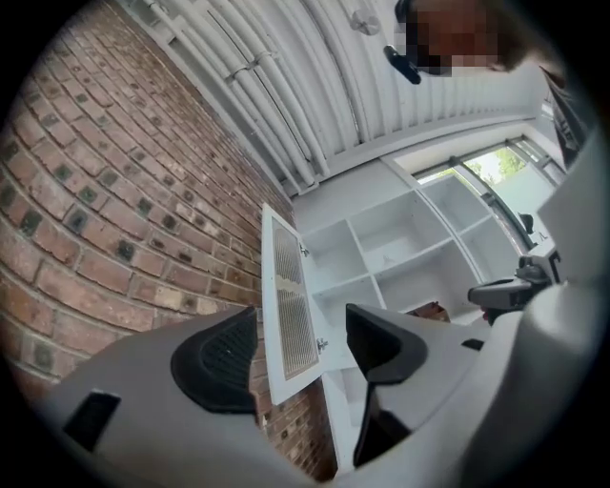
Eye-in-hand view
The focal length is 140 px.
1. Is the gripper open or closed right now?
The gripper is open, with a gap between its two black-tipped fingers.
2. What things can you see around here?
I can see a brick wall, a shelving unit with an open door, pipes along the ceiling, windows, a person and gripper fingers.
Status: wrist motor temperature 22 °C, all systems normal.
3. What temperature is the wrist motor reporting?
22 °C
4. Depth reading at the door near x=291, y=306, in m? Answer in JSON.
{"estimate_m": 0.446}
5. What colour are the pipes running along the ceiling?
The pipes are white.
